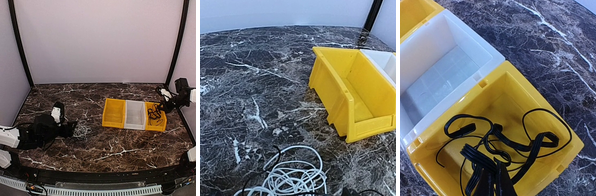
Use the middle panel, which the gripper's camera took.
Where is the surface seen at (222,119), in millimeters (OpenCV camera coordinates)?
(-120, 35, 272)

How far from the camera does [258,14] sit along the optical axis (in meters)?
0.538

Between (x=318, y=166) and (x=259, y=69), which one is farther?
(x=259, y=69)

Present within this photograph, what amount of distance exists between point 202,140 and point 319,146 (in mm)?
179

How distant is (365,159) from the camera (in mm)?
279

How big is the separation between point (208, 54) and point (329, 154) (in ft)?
1.122

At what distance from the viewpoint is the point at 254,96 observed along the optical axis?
1.063 ft

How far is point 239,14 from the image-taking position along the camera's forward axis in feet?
1.653

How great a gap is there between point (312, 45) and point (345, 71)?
15.8 centimetres

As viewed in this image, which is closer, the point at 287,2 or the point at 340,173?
the point at 340,173

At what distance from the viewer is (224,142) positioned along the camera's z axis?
0.246 meters

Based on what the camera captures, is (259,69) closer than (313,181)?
No

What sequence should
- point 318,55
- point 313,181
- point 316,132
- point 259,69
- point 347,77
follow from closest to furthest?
point 313,181
point 316,132
point 318,55
point 259,69
point 347,77

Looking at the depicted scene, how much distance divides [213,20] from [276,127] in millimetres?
400

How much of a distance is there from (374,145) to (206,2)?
0.543 m

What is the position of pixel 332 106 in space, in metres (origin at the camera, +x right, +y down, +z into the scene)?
(0.059, 0.013, 0.310)

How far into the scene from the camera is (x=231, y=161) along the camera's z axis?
228mm

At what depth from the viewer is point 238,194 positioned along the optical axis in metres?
0.199

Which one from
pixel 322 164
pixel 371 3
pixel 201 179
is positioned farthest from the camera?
pixel 371 3

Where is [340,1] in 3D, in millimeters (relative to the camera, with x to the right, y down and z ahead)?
(179, -384, 657)

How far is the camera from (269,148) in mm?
257

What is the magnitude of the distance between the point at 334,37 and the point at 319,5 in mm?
144

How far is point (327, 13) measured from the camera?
26.30 inches
